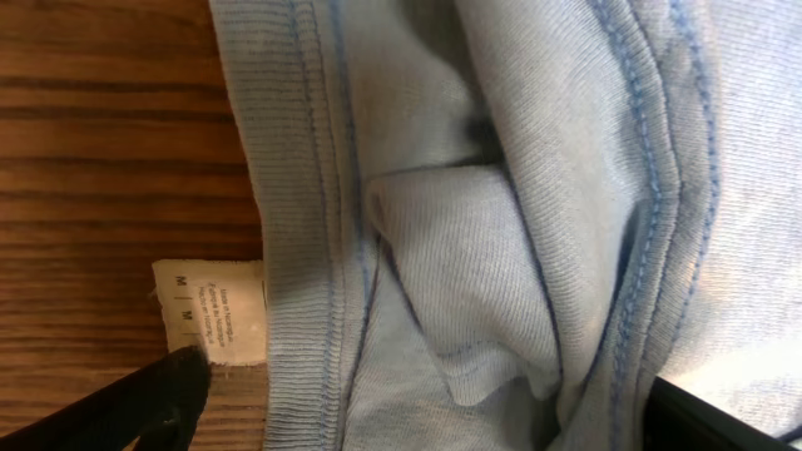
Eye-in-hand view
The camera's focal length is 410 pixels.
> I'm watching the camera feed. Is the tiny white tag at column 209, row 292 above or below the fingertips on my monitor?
The tiny white tag at column 209, row 292 appears above the fingertips in the image.
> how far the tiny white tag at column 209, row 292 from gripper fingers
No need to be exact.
2 inches away.
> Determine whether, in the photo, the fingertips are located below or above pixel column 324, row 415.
In the photo, the fingertips are above pixel column 324, row 415.
